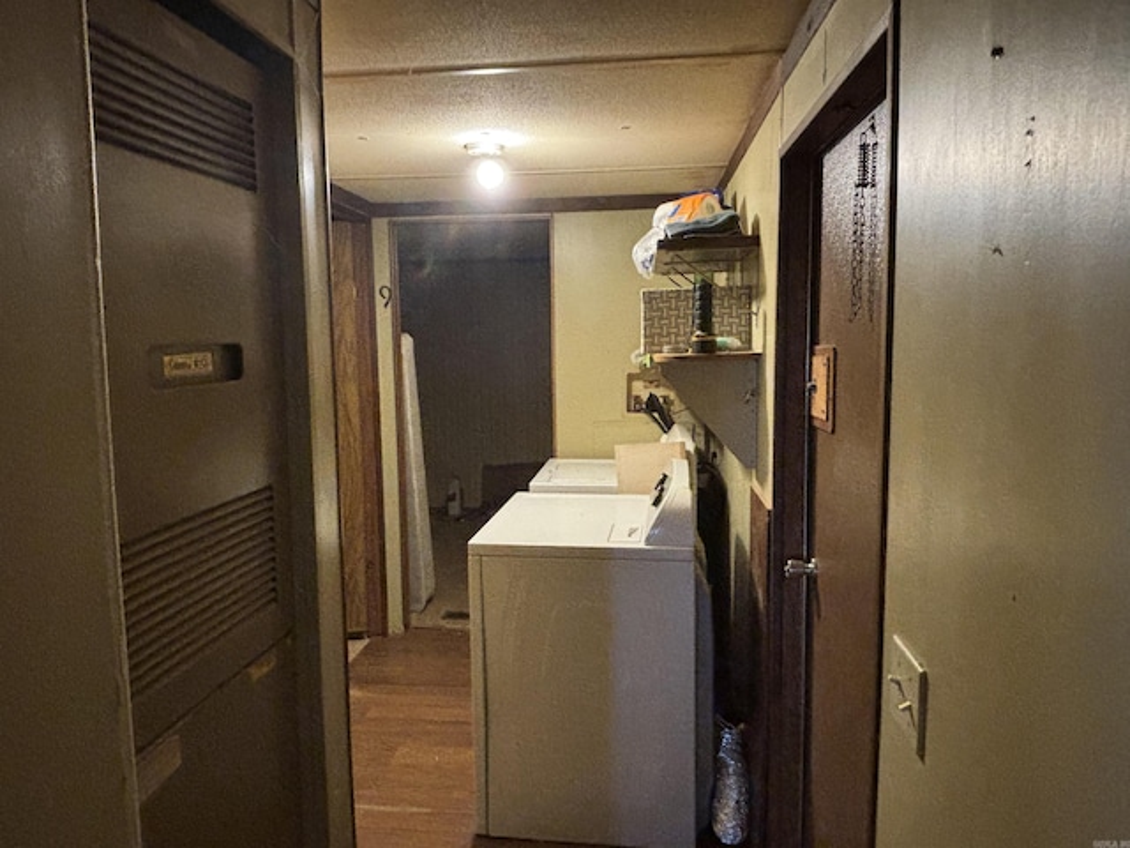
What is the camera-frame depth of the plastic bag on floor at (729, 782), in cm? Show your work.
Opposite edges: (734, 725), (728, 847)
True size across the line of sight ≈ 37.7 cm
Size in pixels = √((734 - 728)² + (847 - 725)²) = 122 px
Focal length ≈ 750 px
Distance = focal length · true size / size in pixels = 750 · 37.7 / 122 = 231.8 cm
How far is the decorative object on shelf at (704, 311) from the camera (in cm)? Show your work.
Opposite edges: (699, 277), (704, 353)
True size across the line of sight ≈ 23.1 cm
Size in pixels = √((704 - 699)² + (353 - 277)²) = 76 px
Distance = focal length · true size / size in pixels = 750 · 23.1 / 76 = 228.0 cm
